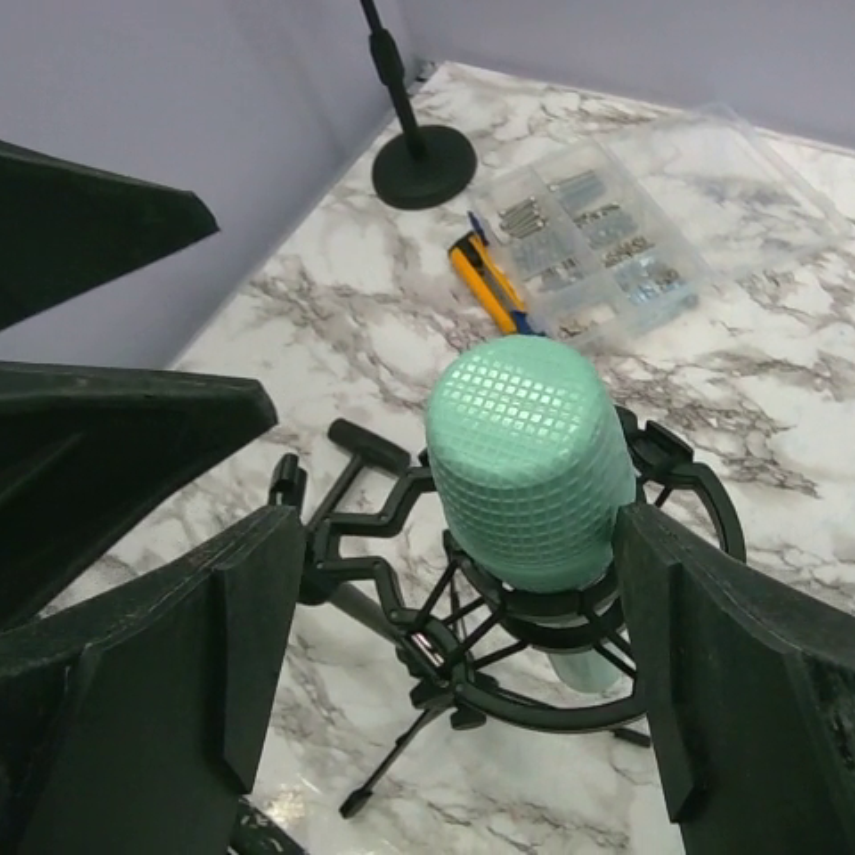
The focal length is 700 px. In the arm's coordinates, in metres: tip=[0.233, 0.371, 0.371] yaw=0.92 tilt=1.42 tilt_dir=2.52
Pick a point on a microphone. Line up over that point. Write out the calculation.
Microphone: at (529, 462)
Going straight down, the gripper lands at: (457, 523)
Error right in the picture ≈ 0.019 m
Error up in the picture ≈ 0.002 m
Picture right, in the arm's axes = (cos(yaw), sin(yaw)) = (cos(0.92), sin(0.92)) = (0.606, 0.796)
Picture up, in the arm's axes = (-sin(yaw), cos(yaw)) = (-0.796, 0.606)
Move = error right × picture right + error up × picture up = 0.019 × (0.606, 0.796) + 0.002 × (-0.796, 0.606) = (0.010, 0.016) m
Goal = tip + move = (0.233, 0.371) + (0.010, 0.016) = (0.243, 0.387) m
Length of the move = √(0.010² + 0.016²) = 0.019 m
Lined up already (within 0.02 m)? 0.019 < 0.02, so yes
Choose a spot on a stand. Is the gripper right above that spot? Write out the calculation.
Stand: at (435, 642)
Going straight down, the gripper lands at: (457, 523)
Error right in the picture ≈ -0.018 m
Error up in the picture ≈ -0.011 m
Picture right, in the arm's axes = (cos(yaw), sin(yaw)) = (cos(0.92), sin(0.92)) = (0.606, 0.796)
Picture up, in the arm's axes = (-sin(yaw), cos(yaw)) = (-0.796, 0.606)
Move = error right × picture right + error up × picture up = -0.018 × (0.606, 0.796) + (-0.011) × (-0.796, 0.606) = (-0.002, -0.021) m
Goal = tip + move = (0.233, 0.371) + (-0.002, -0.021) = (0.231, 0.350) m
Length of the move = √((-0.002)² + (-0.021)²) = 0.021 m
Lined up (within 0.02 m)? 0.021 ≥ 0.02, so no
